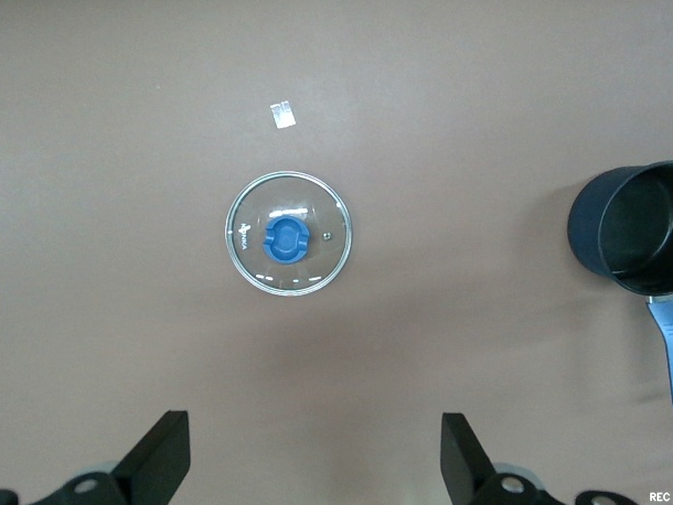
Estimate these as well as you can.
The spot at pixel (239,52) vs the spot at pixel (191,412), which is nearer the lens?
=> the spot at pixel (239,52)
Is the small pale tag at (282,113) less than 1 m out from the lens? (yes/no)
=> yes
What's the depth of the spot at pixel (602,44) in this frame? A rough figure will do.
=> 0.55 m
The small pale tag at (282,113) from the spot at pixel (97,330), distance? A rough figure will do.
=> 0.40 m
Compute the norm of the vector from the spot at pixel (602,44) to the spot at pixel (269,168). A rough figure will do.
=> 0.47 m
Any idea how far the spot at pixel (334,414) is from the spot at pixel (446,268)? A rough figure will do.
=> 0.27 m
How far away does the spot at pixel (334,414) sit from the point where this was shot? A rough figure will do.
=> 0.64 m
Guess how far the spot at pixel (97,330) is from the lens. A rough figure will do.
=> 0.61 m
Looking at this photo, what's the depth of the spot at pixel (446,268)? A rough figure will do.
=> 0.60 m
